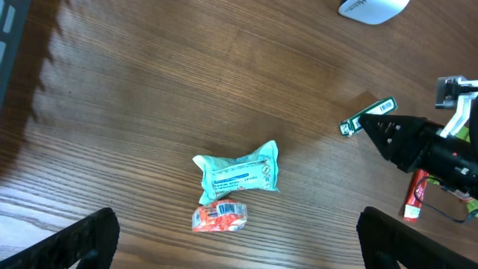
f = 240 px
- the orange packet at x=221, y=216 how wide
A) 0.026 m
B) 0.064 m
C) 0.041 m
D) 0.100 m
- C
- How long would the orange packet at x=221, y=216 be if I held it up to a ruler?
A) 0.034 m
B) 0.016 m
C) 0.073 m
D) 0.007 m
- C
